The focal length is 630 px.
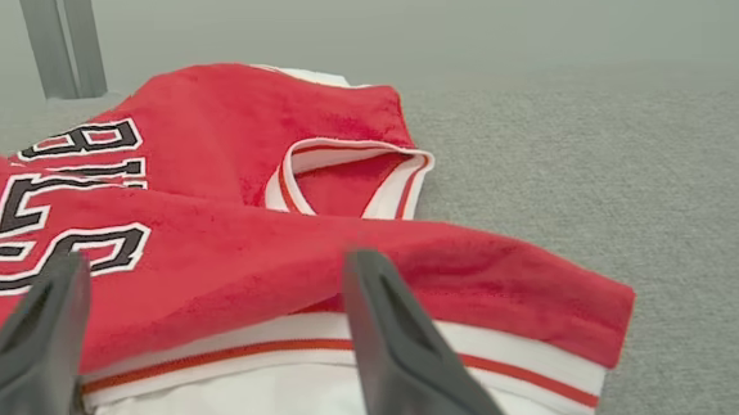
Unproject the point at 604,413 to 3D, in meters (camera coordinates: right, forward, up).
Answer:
(0.070, 0.220, -0.064)

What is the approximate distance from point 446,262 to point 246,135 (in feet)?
0.451

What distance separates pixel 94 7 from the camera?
639mm

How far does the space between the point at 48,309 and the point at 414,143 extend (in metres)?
0.280

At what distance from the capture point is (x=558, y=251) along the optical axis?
0.932 ft

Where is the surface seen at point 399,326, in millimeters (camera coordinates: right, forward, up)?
(4, 94, -17)

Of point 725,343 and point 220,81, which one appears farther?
point 220,81

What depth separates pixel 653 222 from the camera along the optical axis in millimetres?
307

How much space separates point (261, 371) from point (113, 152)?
5.17 inches

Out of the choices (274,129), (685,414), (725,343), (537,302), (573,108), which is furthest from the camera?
(573,108)

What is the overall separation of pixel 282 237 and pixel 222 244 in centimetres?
2.0

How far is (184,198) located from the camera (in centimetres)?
22.2

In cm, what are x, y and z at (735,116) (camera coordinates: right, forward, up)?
(19.6, 41.2, 5.0)

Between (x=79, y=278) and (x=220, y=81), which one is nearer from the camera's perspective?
(x=79, y=278)

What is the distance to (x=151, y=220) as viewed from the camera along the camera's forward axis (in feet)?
0.708

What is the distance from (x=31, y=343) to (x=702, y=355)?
0.753ft

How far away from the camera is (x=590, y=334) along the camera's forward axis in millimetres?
200

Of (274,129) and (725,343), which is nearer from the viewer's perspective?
(725,343)

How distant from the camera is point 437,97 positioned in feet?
1.325

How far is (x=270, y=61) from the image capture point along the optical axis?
715 mm

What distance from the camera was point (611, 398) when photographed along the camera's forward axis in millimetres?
225

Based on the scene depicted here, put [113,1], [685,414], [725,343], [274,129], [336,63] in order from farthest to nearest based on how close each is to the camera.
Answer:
[336,63]
[113,1]
[274,129]
[725,343]
[685,414]

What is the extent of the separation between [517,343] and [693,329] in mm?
87
